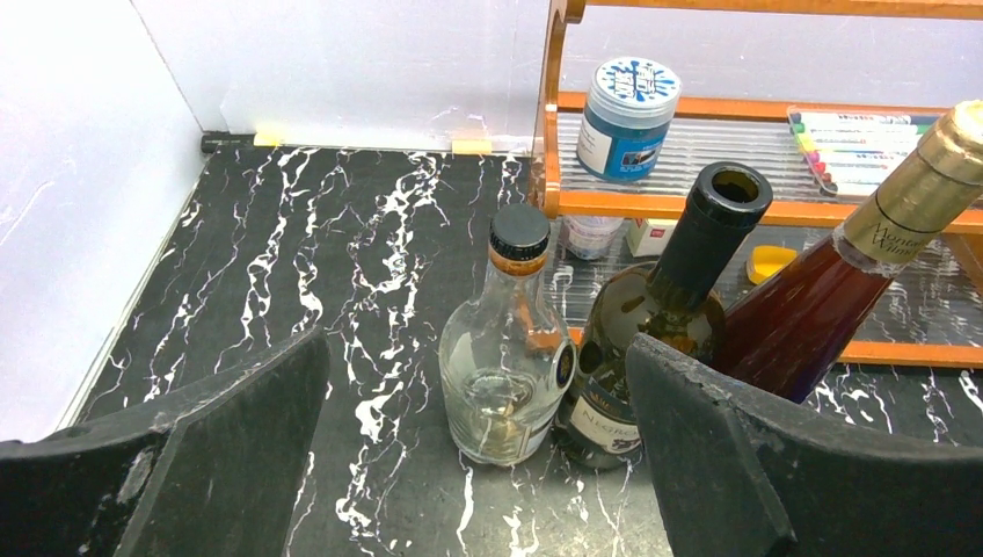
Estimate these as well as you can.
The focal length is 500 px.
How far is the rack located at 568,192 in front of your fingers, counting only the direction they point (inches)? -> approx. 8in
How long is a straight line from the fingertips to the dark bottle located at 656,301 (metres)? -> approx. 0.14m
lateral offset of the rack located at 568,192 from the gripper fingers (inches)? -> right 3in
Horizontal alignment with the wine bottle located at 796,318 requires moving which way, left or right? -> right
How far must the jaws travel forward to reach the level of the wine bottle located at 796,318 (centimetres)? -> approx. 7cm
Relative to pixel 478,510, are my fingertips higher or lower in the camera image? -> higher
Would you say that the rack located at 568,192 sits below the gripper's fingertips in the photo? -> no
